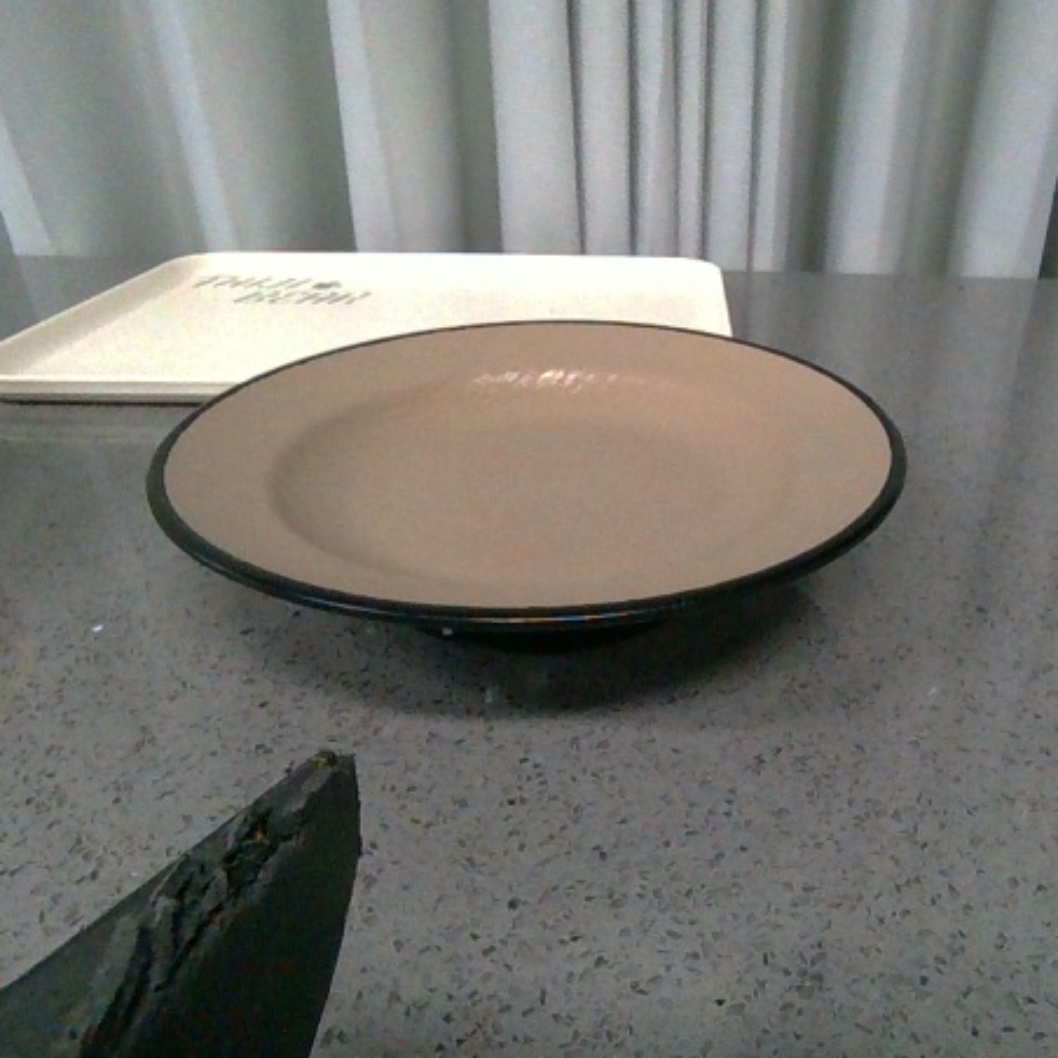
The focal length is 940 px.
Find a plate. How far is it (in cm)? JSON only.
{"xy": [525, 457], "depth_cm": 33.1}
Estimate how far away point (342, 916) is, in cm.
9.6
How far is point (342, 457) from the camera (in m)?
0.310
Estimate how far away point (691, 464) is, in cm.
32.4
